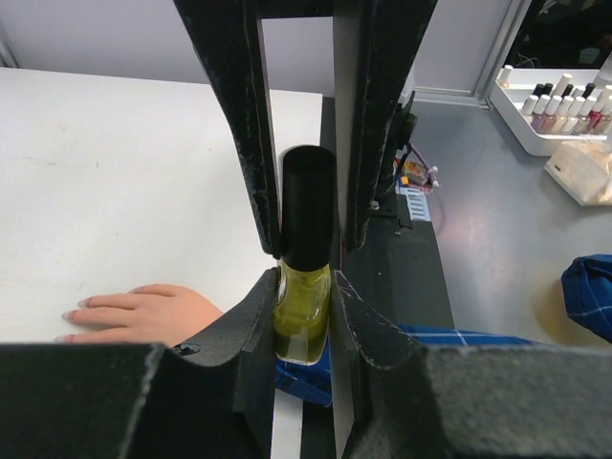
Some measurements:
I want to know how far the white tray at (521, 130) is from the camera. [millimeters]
676 millimeters.
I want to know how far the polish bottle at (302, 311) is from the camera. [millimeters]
118 millimeters.
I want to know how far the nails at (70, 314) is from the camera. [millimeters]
401 millimeters.
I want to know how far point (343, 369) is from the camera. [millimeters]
90 millimeters.
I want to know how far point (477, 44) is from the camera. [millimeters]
725 millimeters.
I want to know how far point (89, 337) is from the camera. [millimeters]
378 millimeters.
